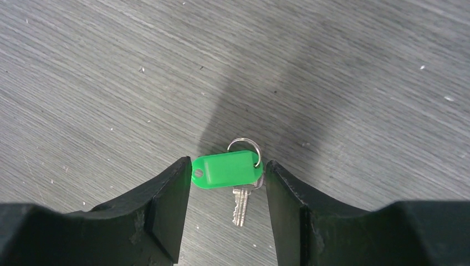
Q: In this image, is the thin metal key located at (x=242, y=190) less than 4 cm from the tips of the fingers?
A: yes
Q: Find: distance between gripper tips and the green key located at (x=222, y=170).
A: about 0.7 cm
